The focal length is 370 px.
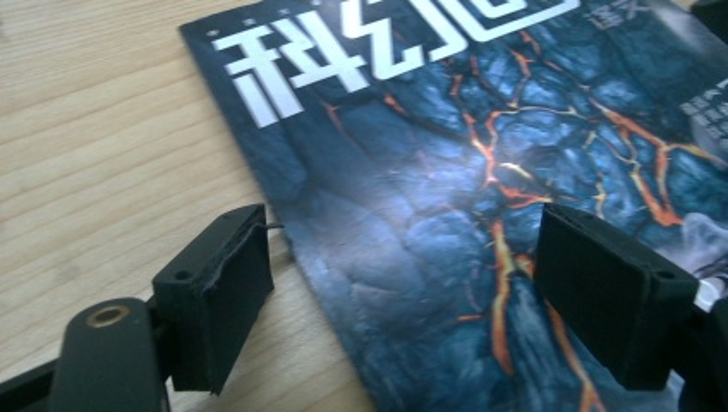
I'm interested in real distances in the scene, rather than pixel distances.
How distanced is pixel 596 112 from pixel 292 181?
0.109 metres

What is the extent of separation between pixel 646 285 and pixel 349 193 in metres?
0.073

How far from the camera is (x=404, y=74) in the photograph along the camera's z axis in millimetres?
130

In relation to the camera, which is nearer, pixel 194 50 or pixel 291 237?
pixel 291 237

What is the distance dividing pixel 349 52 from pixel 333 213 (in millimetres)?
62

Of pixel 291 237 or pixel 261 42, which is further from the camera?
pixel 261 42

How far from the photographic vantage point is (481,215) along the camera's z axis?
11.1 cm

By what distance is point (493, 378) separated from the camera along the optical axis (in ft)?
0.304

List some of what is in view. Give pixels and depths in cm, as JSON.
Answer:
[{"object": "magazine", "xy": [464, 162], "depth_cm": 11.8}]

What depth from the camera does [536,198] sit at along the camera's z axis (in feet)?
0.378

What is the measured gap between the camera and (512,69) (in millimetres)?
136

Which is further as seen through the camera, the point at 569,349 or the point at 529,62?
the point at 529,62

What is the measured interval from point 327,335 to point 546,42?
13.5 cm

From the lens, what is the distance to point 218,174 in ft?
0.383

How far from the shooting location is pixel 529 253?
107mm

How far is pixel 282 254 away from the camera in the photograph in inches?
4.24

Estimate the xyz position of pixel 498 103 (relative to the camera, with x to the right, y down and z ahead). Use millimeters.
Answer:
(47, -36, 129)

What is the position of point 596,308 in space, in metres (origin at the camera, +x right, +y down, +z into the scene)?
(0.046, 0.020, 0.073)
